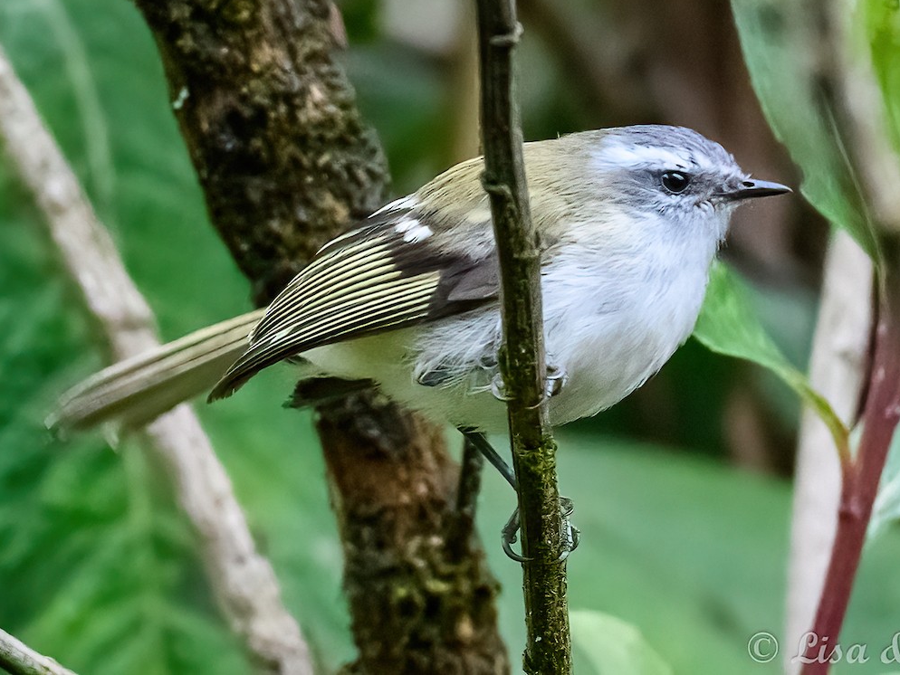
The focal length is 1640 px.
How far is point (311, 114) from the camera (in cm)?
26.9
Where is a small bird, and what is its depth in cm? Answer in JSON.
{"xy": [446, 288], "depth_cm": 24.9}
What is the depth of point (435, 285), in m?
0.250
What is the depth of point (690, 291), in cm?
25.4
